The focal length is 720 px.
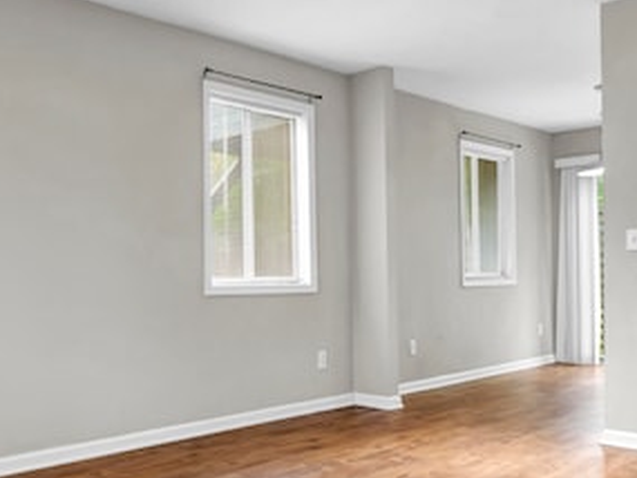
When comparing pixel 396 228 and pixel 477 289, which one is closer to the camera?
pixel 396 228

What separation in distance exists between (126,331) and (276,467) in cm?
114

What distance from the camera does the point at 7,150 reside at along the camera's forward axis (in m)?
3.47

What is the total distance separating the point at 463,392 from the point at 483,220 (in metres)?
1.97

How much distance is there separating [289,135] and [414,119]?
5.21 feet

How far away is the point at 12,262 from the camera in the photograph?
11.4 ft

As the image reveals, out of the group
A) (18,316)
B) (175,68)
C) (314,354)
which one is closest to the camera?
(18,316)

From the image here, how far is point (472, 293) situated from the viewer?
23.1 feet

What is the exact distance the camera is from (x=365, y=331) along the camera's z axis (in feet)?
18.1

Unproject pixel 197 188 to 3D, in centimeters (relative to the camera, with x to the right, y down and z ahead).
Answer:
(-76, -31, 445)

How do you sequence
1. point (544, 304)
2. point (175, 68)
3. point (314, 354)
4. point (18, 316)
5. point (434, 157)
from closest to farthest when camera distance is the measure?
point (18, 316)
point (175, 68)
point (314, 354)
point (434, 157)
point (544, 304)

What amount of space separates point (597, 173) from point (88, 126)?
234 inches

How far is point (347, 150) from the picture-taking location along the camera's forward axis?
565 centimetres

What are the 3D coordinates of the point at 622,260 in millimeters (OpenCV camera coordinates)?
(1679, 130, 4343)

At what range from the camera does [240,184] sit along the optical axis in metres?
4.91

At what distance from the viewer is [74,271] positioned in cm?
375

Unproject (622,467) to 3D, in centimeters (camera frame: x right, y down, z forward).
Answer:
(151, 116, 383)

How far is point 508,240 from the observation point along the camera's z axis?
301 inches

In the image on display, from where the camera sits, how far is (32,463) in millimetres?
3476

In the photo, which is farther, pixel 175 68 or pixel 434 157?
pixel 434 157

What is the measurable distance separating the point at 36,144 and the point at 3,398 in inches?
51.9

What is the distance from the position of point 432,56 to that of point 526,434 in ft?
8.69

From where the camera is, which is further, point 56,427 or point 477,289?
point 477,289
